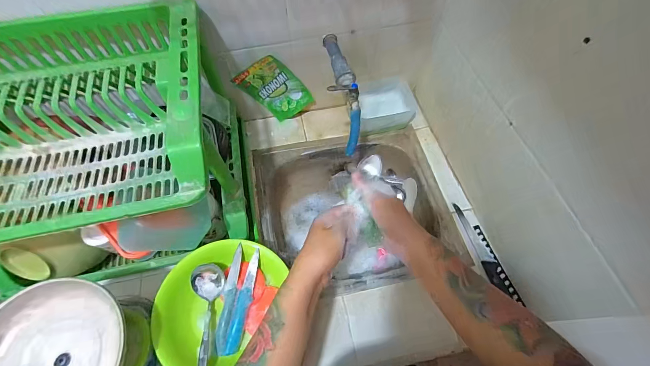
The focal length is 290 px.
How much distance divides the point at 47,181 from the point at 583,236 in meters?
0.81

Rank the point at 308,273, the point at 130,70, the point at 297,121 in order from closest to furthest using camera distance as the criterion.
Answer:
the point at 308,273, the point at 130,70, the point at 297,121

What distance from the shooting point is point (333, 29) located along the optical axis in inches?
25.02

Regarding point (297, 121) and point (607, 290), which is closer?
point (607, 290)

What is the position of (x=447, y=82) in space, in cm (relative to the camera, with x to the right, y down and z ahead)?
(28.1, -23.2, 67.1)

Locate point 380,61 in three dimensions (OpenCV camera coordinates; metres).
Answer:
(0.138, -0.302, 0.726)

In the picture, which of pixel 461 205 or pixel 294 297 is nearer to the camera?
pixel 294 297

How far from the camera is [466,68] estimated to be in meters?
0.60

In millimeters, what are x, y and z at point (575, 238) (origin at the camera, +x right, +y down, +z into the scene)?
(380, 84, 442)

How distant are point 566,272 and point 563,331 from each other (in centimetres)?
10.7

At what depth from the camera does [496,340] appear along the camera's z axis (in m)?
0.34

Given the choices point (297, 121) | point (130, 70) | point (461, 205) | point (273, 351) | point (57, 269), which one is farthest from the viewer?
point (297, 121)

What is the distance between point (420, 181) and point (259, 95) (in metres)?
0.46

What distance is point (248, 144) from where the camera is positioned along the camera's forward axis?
0.76 metres

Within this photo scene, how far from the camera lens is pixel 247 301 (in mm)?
506

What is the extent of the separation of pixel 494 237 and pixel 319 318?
1.331ft

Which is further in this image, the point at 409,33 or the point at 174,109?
the point at 409,33

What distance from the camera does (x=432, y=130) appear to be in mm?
777

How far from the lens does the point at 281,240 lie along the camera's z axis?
70.9 centimetres

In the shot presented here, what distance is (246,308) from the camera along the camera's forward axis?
1.647 feet

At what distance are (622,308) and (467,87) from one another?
442 mm

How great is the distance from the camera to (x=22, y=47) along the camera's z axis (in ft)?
1.66

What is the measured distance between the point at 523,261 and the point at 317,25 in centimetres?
63.1
